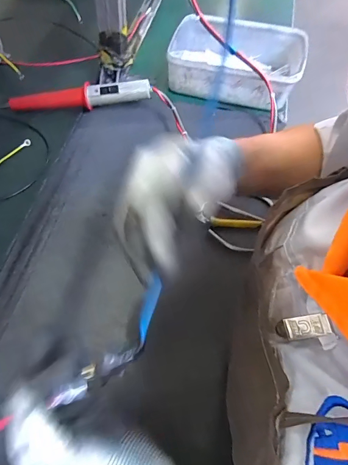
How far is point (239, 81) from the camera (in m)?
0.58
